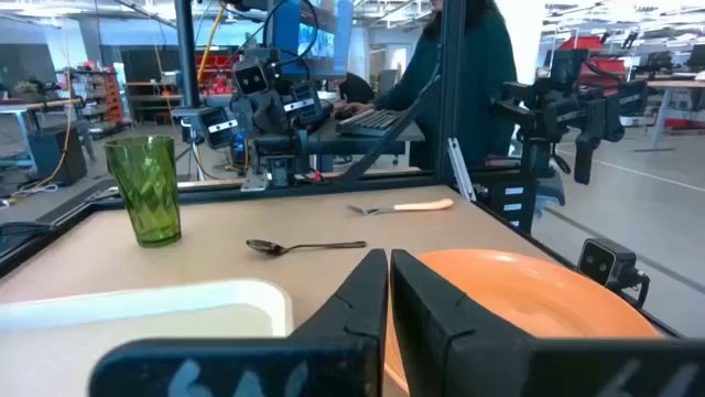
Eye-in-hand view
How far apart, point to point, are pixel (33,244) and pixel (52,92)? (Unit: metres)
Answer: About 4.59 m.
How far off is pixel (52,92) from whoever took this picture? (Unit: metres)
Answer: About 3.87 m from the camera.
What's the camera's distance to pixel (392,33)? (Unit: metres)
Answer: I'd say 3.57 m.
